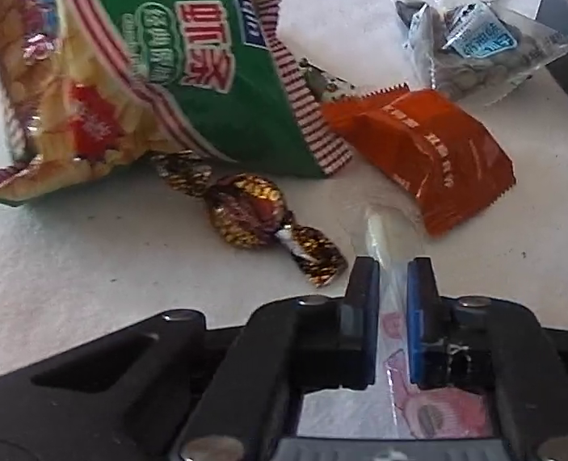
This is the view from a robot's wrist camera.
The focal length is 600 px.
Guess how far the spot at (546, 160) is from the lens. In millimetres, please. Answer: Around 241 mm.
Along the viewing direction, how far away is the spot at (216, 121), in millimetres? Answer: Around 193 mm.
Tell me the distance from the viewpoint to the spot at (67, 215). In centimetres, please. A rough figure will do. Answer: Around 20 cm.
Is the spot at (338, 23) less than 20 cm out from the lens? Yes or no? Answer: No.
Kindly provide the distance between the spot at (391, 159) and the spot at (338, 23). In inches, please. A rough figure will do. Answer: Around 5 in.
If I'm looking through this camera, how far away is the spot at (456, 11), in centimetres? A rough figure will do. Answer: Around 28 cm.
